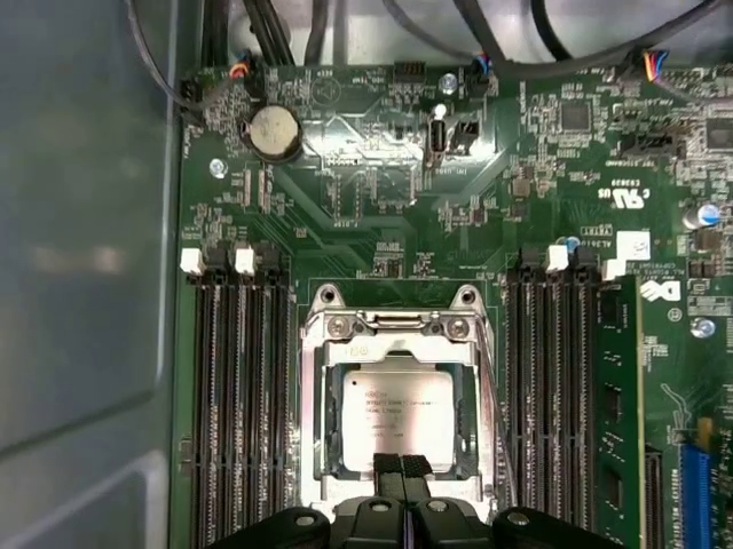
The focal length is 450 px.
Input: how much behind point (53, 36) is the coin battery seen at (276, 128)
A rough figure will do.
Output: 63 millimeters, approximately.
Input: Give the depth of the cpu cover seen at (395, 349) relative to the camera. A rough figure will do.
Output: Somewhere near 173 millimeters.
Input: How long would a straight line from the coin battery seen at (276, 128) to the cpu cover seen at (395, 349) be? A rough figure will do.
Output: ~99 millimeters
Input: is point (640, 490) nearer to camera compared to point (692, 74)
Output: yes
